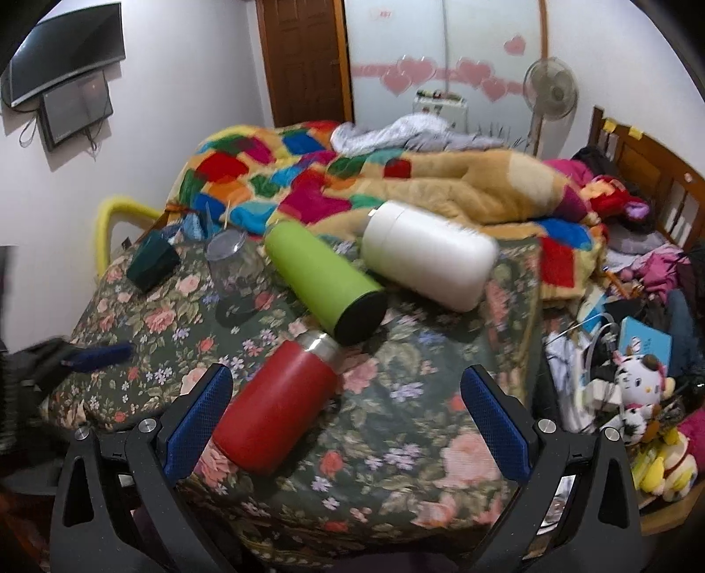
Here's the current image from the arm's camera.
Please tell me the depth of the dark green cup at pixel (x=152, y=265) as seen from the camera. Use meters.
0.35 m

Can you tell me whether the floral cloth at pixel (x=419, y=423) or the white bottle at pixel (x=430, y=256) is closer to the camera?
the floral cloth

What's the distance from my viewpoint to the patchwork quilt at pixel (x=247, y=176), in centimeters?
75 cm

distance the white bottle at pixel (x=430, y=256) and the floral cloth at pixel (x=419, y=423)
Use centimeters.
15 cm

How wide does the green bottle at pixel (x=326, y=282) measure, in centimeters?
6 cm

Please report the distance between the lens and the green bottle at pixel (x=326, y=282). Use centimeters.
25 cm

